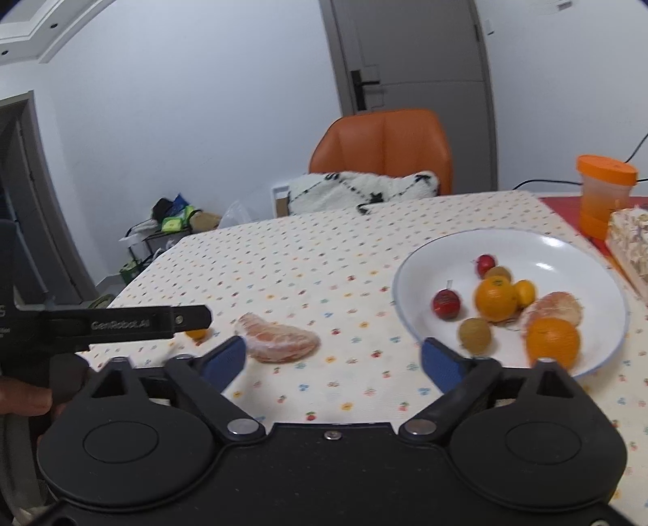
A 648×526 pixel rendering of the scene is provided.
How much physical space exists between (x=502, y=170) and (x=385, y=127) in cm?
100.1

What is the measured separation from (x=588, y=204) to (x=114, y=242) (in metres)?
2.81

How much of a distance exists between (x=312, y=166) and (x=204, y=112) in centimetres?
111.2

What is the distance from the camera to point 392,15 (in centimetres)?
119.3

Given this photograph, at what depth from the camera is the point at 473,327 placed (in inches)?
7.72

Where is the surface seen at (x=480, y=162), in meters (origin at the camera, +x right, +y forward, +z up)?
(0.873, 1.563, 0.618)

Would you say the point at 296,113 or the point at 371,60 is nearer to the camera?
the point at 371,60

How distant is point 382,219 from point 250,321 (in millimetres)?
280

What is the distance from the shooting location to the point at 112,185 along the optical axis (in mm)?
1814

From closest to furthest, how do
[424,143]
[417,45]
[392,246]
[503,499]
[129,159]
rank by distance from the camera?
[503,499], [392,246], [424,143], [417,45], [129,159]

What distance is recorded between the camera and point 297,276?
14.32 inches

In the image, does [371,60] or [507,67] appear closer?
[507,67]

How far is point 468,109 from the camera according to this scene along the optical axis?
4.655 ft

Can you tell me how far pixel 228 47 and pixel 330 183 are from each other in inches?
50.54

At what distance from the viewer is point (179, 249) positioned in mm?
540

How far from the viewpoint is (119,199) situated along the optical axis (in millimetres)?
1869

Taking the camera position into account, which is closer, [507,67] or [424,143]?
[424,143]

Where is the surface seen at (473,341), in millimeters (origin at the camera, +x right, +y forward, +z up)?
(99, 193, -52)

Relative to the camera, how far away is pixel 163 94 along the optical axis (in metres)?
1.49

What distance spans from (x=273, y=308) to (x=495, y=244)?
245 millimetres

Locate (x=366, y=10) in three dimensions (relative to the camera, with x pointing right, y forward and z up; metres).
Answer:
(0.185, 1.190, 1.394)

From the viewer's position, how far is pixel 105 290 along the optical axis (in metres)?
2.23

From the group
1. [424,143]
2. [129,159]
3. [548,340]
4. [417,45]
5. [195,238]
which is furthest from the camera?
[129,159]
